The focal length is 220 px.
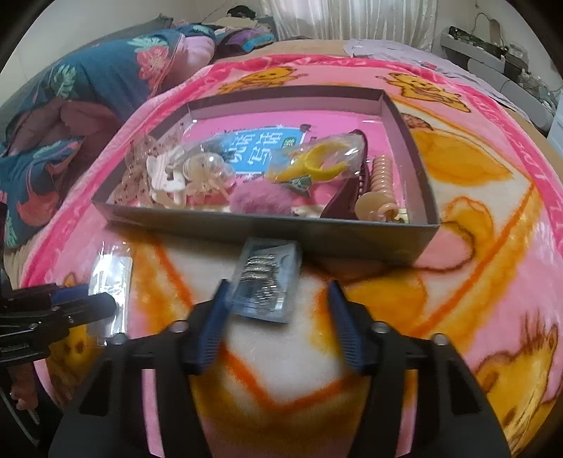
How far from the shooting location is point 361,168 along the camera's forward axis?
0.128 metres

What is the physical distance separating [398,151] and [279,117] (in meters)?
0.160

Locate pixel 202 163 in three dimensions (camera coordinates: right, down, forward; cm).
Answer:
(-5.7, -5.0, 14.9)

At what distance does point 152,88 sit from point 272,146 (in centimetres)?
46.1

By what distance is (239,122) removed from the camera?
26.7 centimetres

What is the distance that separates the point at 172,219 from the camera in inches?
5.29

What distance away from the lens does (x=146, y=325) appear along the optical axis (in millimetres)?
116

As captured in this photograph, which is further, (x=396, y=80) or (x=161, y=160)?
(x=396, y=80)

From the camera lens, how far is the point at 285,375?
9.2 centimetres

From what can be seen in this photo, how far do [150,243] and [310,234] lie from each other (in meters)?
0.136

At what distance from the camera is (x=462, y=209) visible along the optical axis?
136mm

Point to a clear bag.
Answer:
[316,161]

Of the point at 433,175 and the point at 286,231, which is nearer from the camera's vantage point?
the point at 286,231

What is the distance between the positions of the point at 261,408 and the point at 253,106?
33.3cm

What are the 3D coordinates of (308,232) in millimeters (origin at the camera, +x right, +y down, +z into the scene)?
(15, 1, 111)

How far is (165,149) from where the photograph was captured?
0.643 feet

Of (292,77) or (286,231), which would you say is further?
(292,77)

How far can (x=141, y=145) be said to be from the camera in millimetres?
205
